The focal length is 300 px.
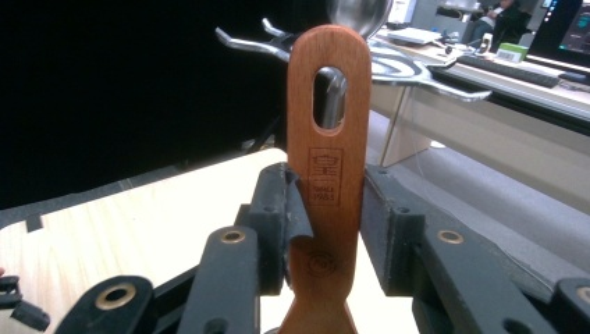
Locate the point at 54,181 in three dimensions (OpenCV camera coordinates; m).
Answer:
(-0.525, 0.033, 0.657)

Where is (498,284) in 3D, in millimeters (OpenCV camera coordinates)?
(37, 21, 55)

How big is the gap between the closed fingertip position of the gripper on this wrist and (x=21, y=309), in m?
0.411

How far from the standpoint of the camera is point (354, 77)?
0.087 meters

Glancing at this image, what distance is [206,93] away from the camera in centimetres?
80.2

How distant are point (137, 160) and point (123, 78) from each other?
0.666 feet

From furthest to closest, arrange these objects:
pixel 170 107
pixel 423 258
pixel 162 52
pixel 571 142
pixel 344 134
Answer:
pixel 571 142
pixel 170 107
pixel 162 52
pixel 344 134
pixel 423 258

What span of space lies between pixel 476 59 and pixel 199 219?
4.923ft

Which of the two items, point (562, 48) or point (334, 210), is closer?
point (334, 210)

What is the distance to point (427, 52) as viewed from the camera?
5.080 ft

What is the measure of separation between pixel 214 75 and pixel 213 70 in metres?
0.015

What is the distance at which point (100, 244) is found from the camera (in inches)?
20.13

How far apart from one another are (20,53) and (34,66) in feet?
0.083

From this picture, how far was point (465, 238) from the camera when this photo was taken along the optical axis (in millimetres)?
68

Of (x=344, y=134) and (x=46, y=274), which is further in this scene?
(x=46, y=274)

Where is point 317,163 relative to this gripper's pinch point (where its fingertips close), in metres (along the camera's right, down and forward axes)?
(-0.002, -0.008, -0.019)

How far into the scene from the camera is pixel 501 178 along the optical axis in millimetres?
1956

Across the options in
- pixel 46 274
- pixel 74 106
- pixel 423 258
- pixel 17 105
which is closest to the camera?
pixel 423 258

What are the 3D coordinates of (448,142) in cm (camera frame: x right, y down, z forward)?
(80.7, -12.6, 157.7)

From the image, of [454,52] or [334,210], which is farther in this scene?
[454,52]

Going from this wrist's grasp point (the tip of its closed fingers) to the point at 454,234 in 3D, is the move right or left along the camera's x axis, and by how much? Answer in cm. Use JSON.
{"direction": "right", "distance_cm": 2.9}

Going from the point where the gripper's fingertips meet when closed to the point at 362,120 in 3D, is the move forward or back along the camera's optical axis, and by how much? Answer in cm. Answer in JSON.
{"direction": "back", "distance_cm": 2.3}

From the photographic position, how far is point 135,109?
703 millimetres

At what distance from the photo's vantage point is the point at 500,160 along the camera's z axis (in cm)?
140.5

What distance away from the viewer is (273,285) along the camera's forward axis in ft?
0.248

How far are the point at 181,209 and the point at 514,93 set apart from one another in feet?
3.374

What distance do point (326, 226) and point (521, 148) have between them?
62.17 inches
